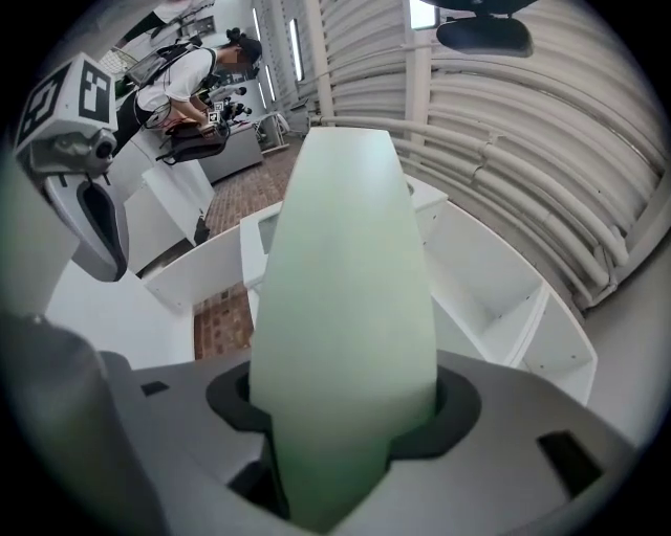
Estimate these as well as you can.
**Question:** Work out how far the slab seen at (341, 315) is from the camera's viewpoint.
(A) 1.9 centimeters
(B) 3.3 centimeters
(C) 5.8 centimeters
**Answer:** C

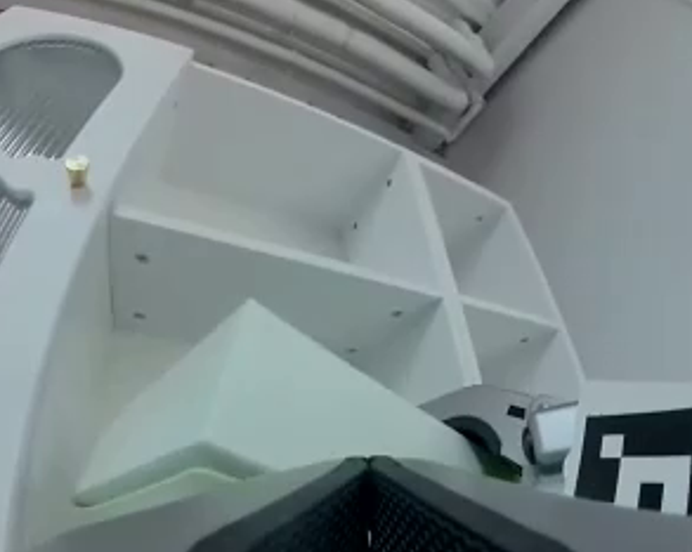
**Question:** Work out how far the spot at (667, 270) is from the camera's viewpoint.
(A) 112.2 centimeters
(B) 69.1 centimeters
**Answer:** B

